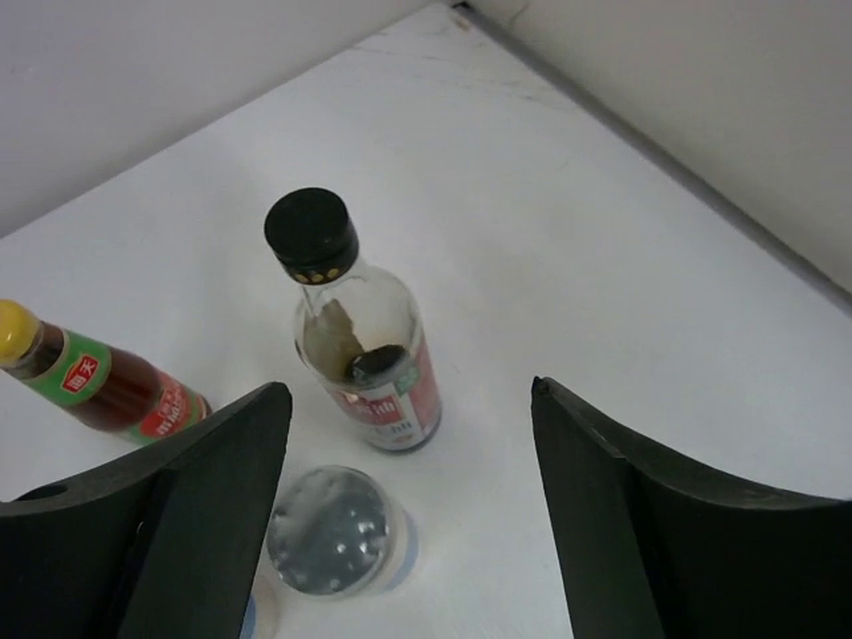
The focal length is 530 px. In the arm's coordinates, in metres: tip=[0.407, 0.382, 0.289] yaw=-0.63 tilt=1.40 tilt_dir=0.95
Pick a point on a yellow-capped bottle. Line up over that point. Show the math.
Yellow-capped bottle: pixel (104, 385)
Spot straight below the gripper: (447, 533)
Error right in the image: about -0.194 m
Error up in the image: about 0.065 m
Image right, in the arm's axes = (cos(yaw), sin(yaw)) = (cos(-0.63), sin(-0.63)) = (0.808, -0.589)
Image up, in the arm's axes = (-sin(yaw), cos(yaw)) = (0.589, 0.808)
Move = error right * image right + error up * image up = -0.194 * (0.808, -0.589) + 0.065 * (0.589, 0.808) = (-0.118, 0.167) m
Goal = tip + move = (0.407, 0.382) + (-0.118, 0.167) = (0.289, 0.549) m
Distance to move = sqrt((-0.118)^2 + 0.167^2) = 0.204 m
Lined up already (within 0.02 m)? 0.204 >= 0.02, so no
